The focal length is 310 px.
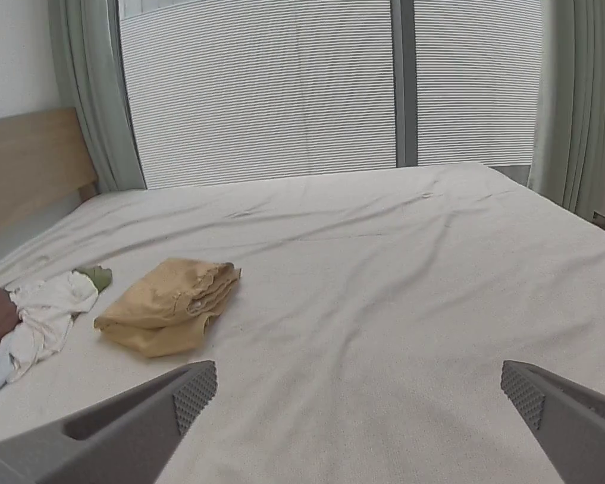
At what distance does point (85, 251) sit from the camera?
0.89 m

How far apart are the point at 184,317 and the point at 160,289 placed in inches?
5.92

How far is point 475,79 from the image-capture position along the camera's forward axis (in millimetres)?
1157

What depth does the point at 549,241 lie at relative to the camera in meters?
0.60

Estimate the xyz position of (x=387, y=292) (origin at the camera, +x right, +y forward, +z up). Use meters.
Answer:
(0.154, 0.553, -0.096)

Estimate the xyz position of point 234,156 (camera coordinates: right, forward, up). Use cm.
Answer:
(-34.7, 149.8, 41.8)

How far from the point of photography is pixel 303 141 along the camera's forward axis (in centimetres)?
145.4

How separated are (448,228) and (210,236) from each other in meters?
0.65

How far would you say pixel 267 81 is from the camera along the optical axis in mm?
1346

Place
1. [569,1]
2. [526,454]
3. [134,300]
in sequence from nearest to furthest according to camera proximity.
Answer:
1. [526,454]
2. [134,300]
3. [569,1]

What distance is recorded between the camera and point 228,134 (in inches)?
57.43

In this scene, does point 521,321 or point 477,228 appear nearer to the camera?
point 521,321

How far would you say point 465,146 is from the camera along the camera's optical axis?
1307 mm

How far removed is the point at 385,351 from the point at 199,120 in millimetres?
1404

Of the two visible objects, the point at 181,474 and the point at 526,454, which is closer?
the point at 526,454

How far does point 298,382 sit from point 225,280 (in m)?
0.25

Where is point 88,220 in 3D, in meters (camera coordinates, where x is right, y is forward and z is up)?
(-0.870, 1.148, 0.070)

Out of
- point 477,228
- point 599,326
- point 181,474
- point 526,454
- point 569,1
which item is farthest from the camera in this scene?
point 569,1

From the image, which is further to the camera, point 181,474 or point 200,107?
point 200,107

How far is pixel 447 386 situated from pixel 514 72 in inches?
58.29

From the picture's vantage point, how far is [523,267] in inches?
20.98

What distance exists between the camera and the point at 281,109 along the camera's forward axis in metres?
1.40

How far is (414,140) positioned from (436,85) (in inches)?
11.04
